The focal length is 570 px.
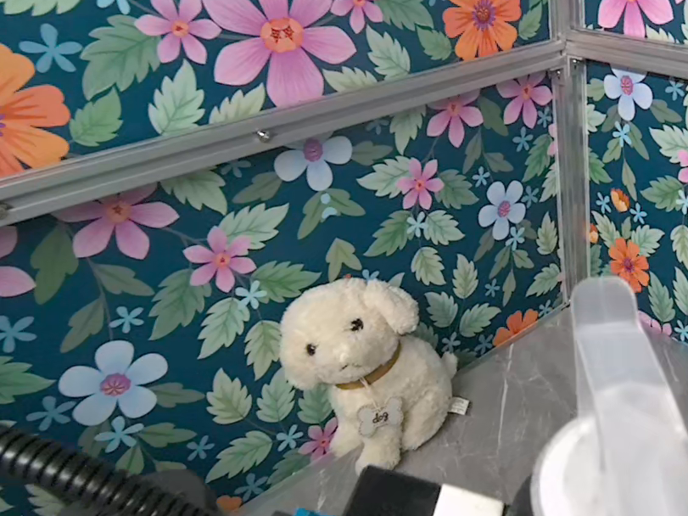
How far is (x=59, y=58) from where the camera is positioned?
1.909ft

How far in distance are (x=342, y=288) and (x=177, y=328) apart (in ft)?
0.561

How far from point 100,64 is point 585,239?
26.02 inches

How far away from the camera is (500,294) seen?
0.893 metres

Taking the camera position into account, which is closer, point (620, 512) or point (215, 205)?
point (620, 512)

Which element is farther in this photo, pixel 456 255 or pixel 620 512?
pixel 456 255

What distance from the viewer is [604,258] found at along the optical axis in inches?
33.68

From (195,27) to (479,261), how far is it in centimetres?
45.7

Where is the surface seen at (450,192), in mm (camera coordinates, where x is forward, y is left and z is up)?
(789, -146, 85)

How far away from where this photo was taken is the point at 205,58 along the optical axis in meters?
0.620

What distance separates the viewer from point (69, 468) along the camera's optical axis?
18.7 cm

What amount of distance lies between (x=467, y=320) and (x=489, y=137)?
0.876 feet

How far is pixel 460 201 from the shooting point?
0.800 metres

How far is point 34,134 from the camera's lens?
59.5cm

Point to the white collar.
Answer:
(568, 494)

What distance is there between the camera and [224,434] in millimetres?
773

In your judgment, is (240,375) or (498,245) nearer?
(240,375)

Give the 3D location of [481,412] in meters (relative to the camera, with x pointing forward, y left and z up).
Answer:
(0.759, -0.183, -0.195)
